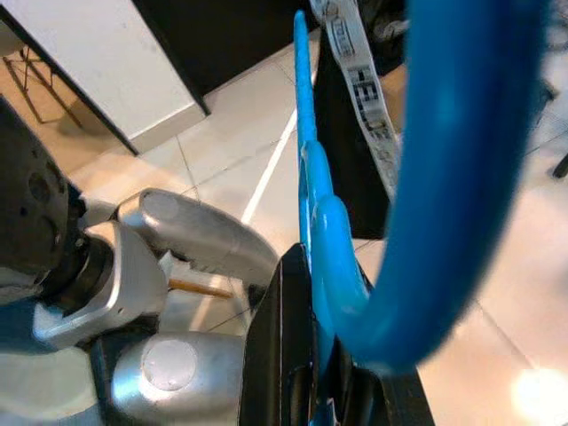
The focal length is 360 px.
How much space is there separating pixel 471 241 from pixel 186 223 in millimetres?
477

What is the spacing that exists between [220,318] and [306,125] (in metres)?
1.011

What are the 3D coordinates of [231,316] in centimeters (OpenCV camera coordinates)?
(-15.9, 31.9, 105.3)

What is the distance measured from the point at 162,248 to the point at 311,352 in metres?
0.456

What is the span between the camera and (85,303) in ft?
1.120

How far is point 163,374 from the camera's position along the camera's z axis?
0.341 meters

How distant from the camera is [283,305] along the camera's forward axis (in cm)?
7.5

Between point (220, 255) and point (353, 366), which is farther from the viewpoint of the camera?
point (220, 255)

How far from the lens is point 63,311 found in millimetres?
340

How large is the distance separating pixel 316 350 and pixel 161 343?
334 millimetres

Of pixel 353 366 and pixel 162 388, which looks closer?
pixel 353 366

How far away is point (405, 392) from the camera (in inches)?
2.56

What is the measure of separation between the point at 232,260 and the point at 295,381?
51.7 cm

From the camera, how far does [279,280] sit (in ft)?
0.272

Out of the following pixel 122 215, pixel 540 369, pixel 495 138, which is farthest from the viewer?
pixel 540 369

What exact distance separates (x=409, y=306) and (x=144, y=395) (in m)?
0.350

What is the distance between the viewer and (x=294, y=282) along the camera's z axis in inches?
3.18

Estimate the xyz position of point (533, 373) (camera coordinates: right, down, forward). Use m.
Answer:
(0.537, 0.356, 0.770)

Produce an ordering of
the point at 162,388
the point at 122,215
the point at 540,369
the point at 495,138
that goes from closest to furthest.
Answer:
the point at 495,138 → the point at 162,388 → the point at 122,215 → the point at 540,369

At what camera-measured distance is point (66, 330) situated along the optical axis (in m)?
0.339

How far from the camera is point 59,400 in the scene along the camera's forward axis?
822 millimetres

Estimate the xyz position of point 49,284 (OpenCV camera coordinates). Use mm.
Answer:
(-209, 68, 315)

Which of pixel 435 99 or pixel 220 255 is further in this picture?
pixel 220 255
